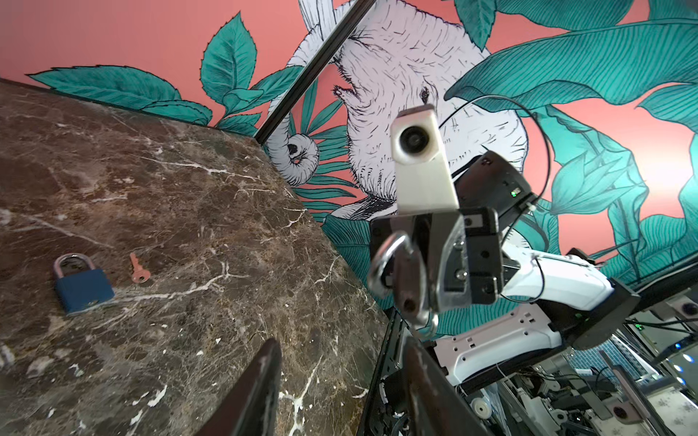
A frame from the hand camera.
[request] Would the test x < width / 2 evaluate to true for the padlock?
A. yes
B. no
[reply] A. yes
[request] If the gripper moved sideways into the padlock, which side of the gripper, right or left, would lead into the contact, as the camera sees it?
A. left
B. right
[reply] A. left
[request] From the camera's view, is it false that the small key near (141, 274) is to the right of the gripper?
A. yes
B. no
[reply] A. yes
